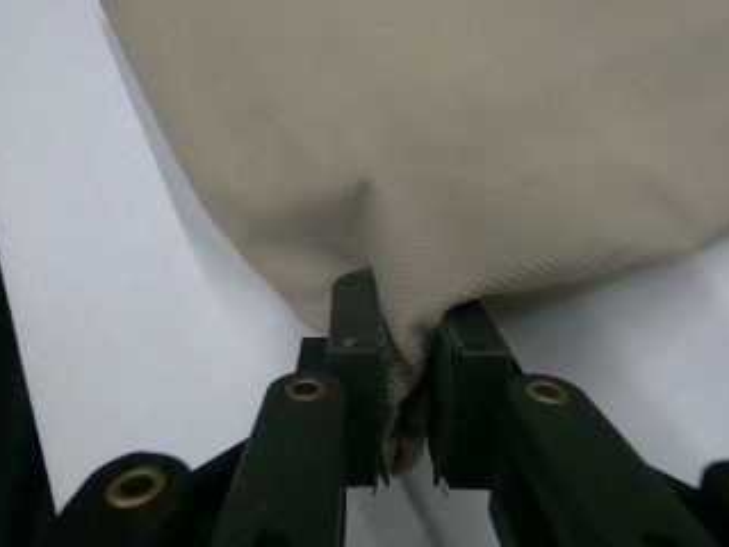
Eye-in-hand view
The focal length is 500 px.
Question: which one is more distant the bench at column 96, row 299 or the point at column 513, row 502
Answer in a sentence.
Answer: It's the bench at column 96, row 299.

Question: What's farther from the viewpoint: the point at column 431, row 231 or the cloth at column 481, row 126? Tell me briefly.
Answer: The cloth at column 481, row 126, by depth.

Question: Is the camera more than 8 inches away from the point at column 429, row 345? True or false?
Answer: false

Question: What's the distance from my viewpoint to the point at column 639, row 320? Tell me briefly.
Answer: About 4.5 inches.

Question: Would you say the point at column 244, row 151 sits under 6 inches away from the camera? True or false?
Answer: true

Question: Let me know the depth of the point at column 700, row 425. Tell me briefly.
Answer: Depth: 4.2 inches.

Question: Quick one: depth of the point at column 570, row 181? Answer in a sentence.
Answer: It's roughly 3.9 inches from the lens.

